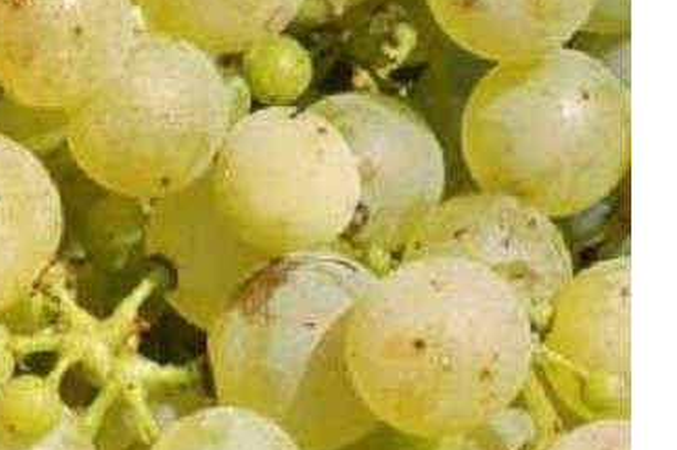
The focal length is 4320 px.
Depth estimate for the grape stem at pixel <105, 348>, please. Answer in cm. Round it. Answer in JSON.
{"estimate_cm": 32}
